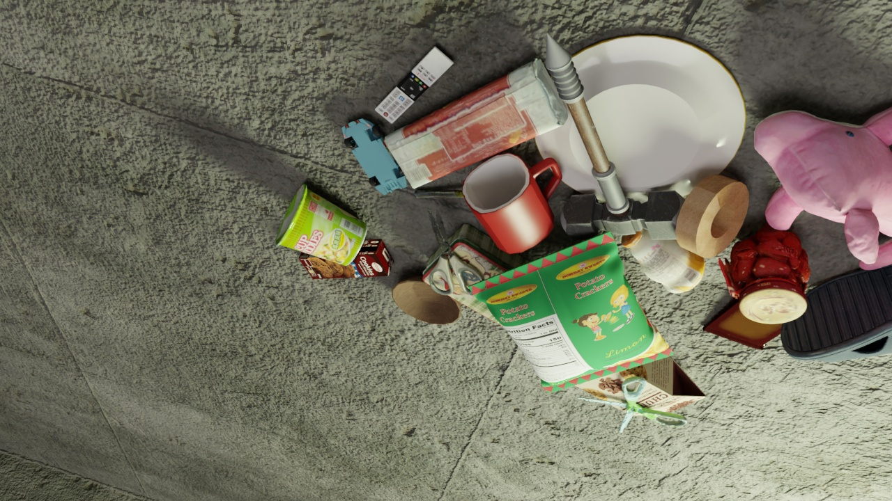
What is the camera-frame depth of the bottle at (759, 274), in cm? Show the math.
Opposite edges: (765, 225), (765, 324)
Actual span across the view ≈ 11.9 cm
Apparent span = 324 − 225 = 99 px
Focal length ≈ 640 px
Distance = focal length × actual span / apparent span = 640 × 11.9 / 99 = 76.9 cm
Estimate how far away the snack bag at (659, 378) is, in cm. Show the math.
Opposite edges: (575, 386), (705, 396)
Actual span across the view ≈ 20.7 cm
Apparent span = √((705 − 575)² + (396 − 386)²) = 130 px
Distance = focal length × actual span / apparent span = 640 × 20.7 / 130 = 101.9 cm
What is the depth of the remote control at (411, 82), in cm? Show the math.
Opposite edges: (382, 116), (445, 54)
Actual span across the view ≈ 10.4 cm
Apparent span = √((445 − 382)² + (116 − 54)²) = 88 px
Distance = focal length × actual span / apparent span = 640 × 10.4 / 88 = 75.6 cm
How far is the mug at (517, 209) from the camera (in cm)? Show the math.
Opposite edges: (510, 153), (510, 253)
Actual span across the view ≈ 12.3 cm
Apparent span = 253 − 153 = 100 px
Distance = focal length × actual span / apparent span = 640 × 12.3 / 100 = 78.7 cm
